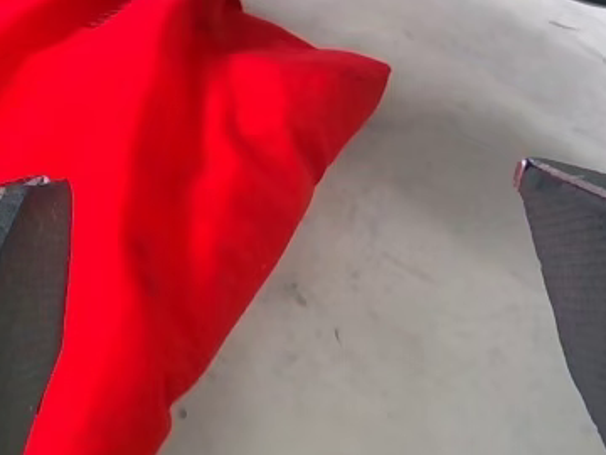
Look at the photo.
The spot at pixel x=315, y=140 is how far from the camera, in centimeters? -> The depth is 20.0 cm.
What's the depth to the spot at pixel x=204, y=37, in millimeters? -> The camera is 202 mm from the spot at pixel x=204, y=37.
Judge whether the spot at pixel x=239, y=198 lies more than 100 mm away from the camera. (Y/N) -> Y.
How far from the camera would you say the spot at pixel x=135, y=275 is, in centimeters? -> Maybe 14.8 cm.
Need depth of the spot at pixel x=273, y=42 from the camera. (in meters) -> It's 0.221 m away.
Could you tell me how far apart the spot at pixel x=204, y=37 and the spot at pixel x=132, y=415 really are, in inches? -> Looks like 4.6 in.
